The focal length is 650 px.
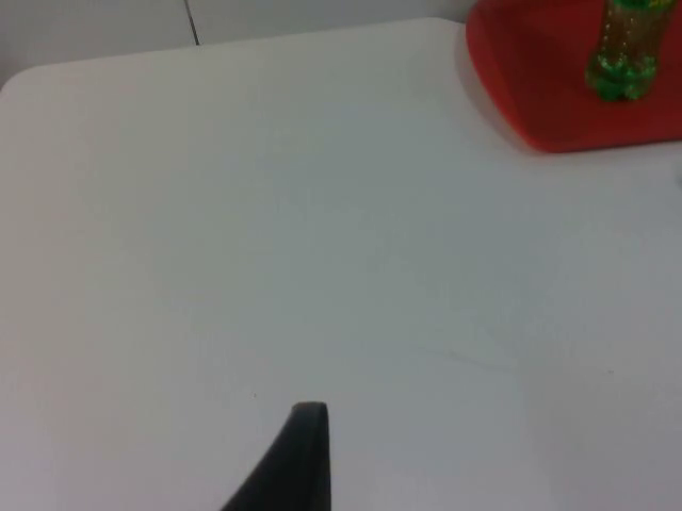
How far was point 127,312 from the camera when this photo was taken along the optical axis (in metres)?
0.501

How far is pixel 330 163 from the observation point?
598mm

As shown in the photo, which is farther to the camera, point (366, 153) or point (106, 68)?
point (106, 68)

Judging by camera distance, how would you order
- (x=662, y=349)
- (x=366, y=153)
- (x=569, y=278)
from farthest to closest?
(x=366, y=153), (x=569, y=278), (x=662, y=349)

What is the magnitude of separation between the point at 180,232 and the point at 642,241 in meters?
0.373

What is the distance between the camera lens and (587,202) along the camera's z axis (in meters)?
0.545

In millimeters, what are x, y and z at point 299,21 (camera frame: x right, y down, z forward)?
(-50, -273, 730)

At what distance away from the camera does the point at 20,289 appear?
0.522 meters

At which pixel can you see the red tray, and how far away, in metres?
(533, 105), 0.622 metres

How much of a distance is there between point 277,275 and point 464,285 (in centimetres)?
14.5

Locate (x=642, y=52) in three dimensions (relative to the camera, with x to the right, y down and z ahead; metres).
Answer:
(0.262, -0.190, 0.582)

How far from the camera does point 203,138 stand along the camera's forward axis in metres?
0.633

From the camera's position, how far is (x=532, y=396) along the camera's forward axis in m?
0.435

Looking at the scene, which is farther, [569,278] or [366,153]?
[366,153]

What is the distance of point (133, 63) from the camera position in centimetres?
72.6

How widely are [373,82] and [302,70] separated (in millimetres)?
80

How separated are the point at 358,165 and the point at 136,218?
200mm

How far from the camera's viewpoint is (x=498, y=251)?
1.695 ft
